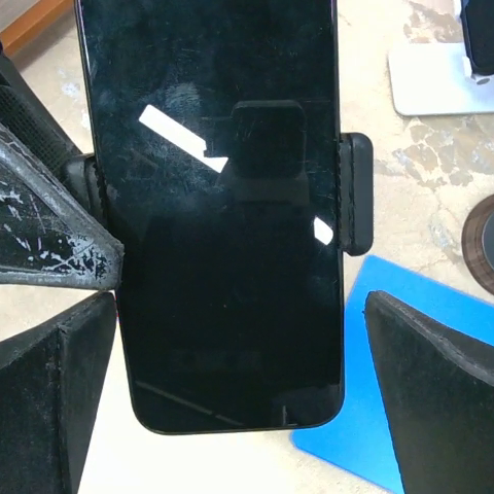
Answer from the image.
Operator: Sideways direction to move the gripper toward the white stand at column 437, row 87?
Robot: Right
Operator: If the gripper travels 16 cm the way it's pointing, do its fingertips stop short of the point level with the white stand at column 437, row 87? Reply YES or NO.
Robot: YES
